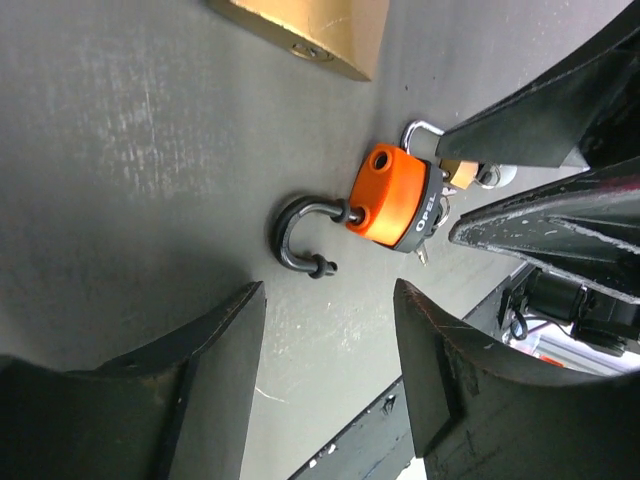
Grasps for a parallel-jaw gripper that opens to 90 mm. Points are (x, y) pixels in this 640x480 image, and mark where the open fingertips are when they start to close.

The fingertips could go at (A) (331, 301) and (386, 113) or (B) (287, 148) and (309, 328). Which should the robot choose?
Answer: A

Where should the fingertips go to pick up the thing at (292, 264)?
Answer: [[366, 265], [372, 125]]

